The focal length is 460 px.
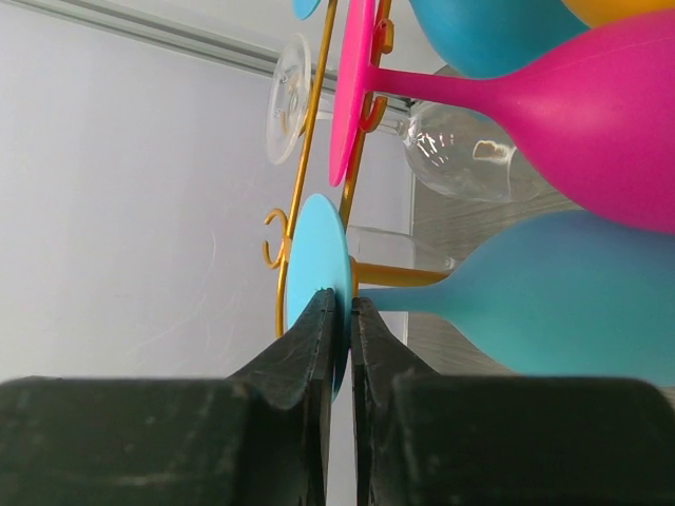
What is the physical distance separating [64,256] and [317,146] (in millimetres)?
410

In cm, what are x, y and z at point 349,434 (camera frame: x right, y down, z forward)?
(2.1, 30.4, 76.0)

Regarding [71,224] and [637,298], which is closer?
[637,298]

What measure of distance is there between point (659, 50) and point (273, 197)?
0.62m

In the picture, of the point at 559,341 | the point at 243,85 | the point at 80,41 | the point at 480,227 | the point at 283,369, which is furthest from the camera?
the point at 243,85

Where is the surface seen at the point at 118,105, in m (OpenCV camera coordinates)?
(-0.307, -0.207, 0.647)

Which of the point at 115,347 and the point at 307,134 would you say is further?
the point at 115,347

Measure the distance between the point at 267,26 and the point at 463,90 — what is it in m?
0.59

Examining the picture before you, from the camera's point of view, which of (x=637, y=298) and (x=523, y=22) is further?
(x=523, y=22)

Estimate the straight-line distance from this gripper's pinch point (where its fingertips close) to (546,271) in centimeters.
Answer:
8.5

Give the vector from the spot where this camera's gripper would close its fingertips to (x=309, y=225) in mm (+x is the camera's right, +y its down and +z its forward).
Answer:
(-12, -27, 16)

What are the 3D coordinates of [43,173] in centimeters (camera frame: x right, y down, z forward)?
(-38.3, -10.4, 60.4)

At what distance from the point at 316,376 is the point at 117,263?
623 mm

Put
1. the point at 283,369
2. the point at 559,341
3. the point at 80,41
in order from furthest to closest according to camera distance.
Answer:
the point at 80,41 > the point at 559,341 > the point at 283,369

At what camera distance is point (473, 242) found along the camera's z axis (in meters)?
0.60

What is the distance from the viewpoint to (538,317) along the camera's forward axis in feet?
0.56

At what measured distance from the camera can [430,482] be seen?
0.03 meters

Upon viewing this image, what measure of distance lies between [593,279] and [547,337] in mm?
30

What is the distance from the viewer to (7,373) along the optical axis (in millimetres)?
571

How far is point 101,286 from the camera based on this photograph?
2.040 feet

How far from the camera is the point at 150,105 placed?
0.67m

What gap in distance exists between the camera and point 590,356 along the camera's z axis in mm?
171

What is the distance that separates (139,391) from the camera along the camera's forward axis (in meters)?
0.03

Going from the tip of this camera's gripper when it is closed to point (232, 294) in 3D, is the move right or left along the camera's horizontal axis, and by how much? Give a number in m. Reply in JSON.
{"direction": "left", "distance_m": 0.159}

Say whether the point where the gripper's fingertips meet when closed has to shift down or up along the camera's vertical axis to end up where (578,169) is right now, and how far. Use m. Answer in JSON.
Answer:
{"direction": "up", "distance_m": 0.047}

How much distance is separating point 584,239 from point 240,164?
602 mm

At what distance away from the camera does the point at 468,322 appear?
0.17 meters
